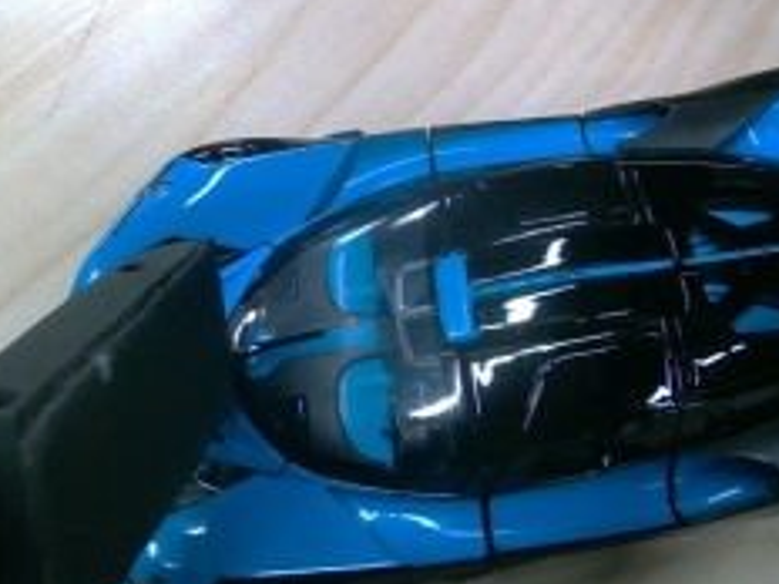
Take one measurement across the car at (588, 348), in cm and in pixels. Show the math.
Physical size ≈ 6.2 cm
Edges: (547, 118), (623, 538)
Size in pixels = √((623 - 547)² + (538 - 118)²) = 427 px
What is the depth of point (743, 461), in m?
0.093
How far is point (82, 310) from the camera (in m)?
0.071
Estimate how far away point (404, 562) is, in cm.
8.9
